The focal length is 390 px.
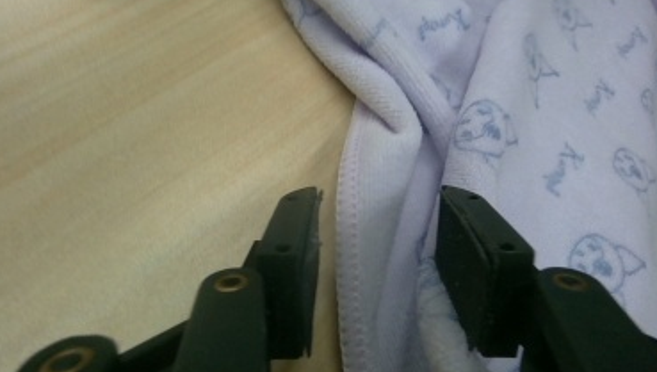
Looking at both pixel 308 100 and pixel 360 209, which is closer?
pixel 360 209

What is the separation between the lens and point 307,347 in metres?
0.080

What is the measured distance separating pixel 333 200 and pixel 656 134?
0.529 feet

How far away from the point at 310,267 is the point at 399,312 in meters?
0.032

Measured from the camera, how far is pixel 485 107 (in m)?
0.127

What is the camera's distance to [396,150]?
119 mm

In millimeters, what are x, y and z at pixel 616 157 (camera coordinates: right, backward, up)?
(120, -155, 12)

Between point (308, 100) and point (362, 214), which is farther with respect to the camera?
point (308, 100)

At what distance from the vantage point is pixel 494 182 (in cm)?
11.3

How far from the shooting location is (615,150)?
0.157 metres

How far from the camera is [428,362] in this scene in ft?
0.304

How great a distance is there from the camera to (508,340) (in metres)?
0.073

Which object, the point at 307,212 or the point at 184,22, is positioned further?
the point at 184,22

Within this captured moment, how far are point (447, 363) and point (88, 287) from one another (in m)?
0.091

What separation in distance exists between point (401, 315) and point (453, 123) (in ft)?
0.230

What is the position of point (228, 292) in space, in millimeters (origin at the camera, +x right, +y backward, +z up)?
(-17, -65, -18)

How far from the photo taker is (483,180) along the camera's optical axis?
111 mm

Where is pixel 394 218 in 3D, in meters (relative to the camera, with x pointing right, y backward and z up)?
(0.019, -0.109, -0.009)

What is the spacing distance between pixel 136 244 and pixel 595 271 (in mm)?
138

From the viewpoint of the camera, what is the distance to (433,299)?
94mm

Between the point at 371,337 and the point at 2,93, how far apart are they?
0.403ft
